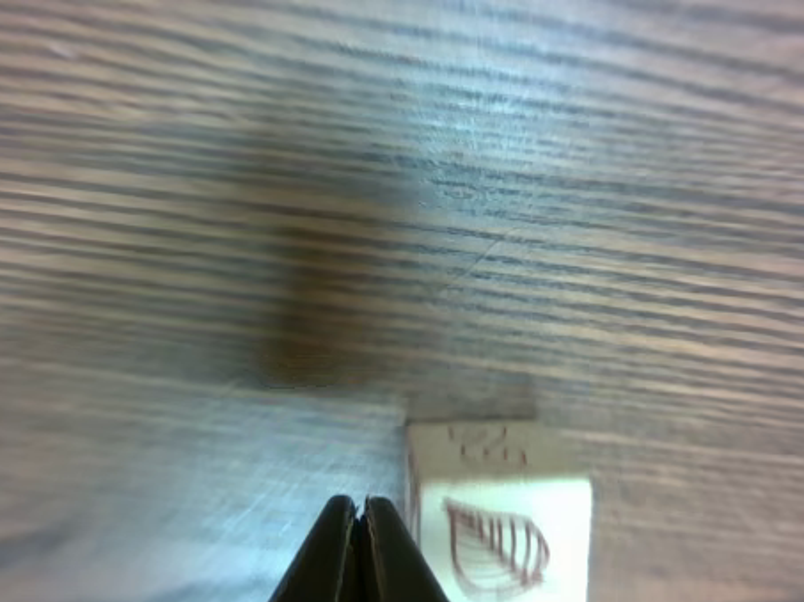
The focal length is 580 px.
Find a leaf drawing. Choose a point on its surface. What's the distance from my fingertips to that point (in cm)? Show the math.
Where the fingertips would meet: at (355, 529), depth ≈ 9.5 cm
Leaf drawing: at (497, 544), depth ≈ 10.0 cm
Ahead = object depth − fingertip depth = 10.0 − 9.5 = 0.5 cm
Right of the fingertips ≈ 2.5 cm
Down from the fingertips ≈ 0.5 cm
Distance = √(ahead² + right² + down²) = √(0.5² + 2.5² + 0.5²) = 2.6 cm
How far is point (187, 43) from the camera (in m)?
0.113
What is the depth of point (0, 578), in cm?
13.3
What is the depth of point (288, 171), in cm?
11.8
